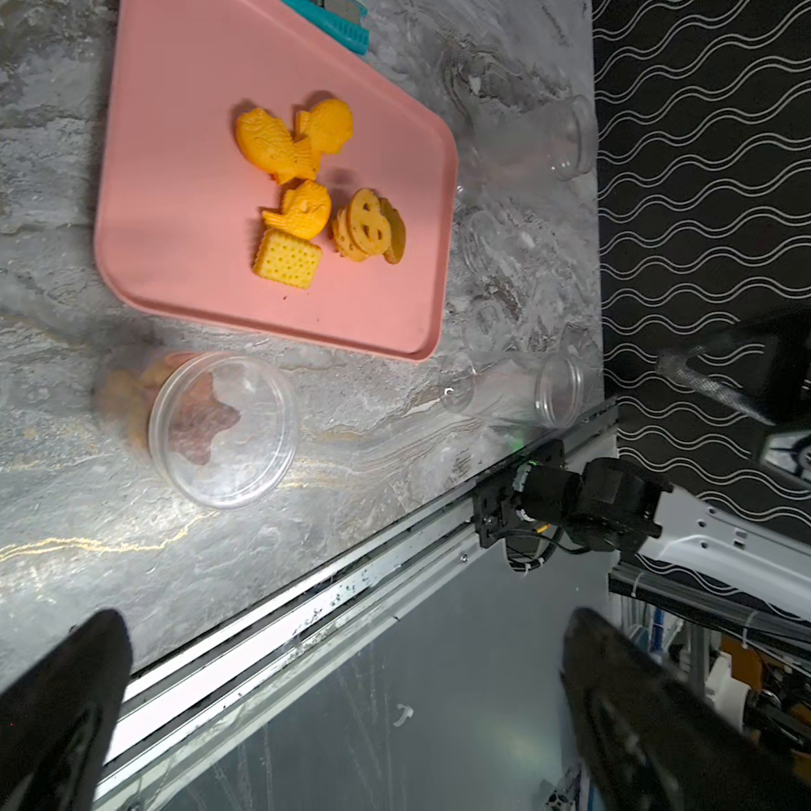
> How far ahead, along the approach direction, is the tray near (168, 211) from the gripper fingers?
It's 0.24m.
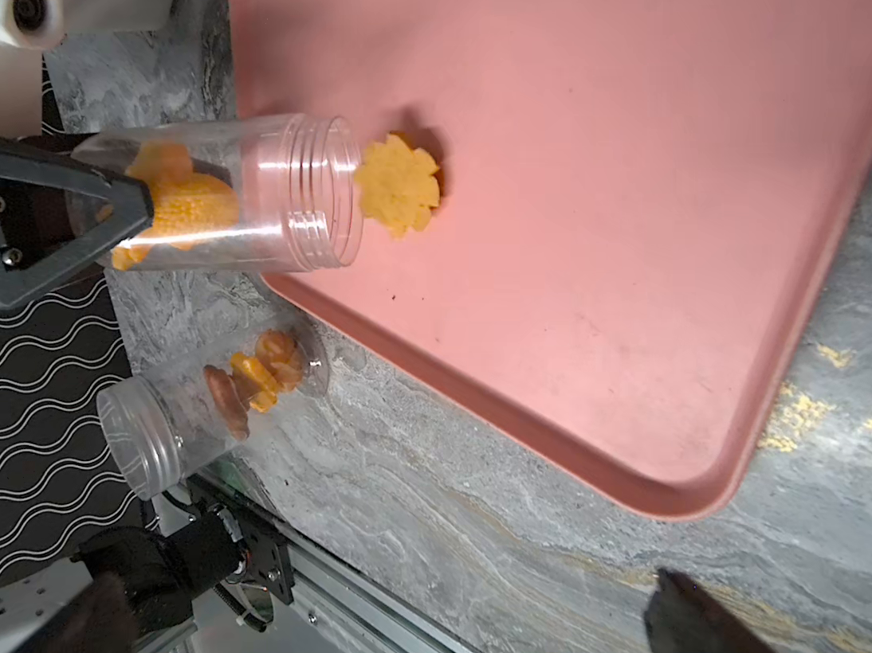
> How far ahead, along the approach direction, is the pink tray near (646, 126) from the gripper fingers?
It's 0.12m.
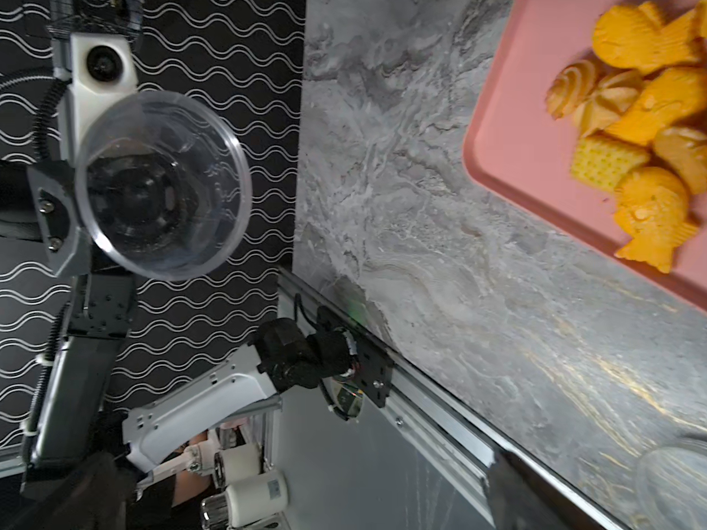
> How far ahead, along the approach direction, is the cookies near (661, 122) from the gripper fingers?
It's 0.18m.
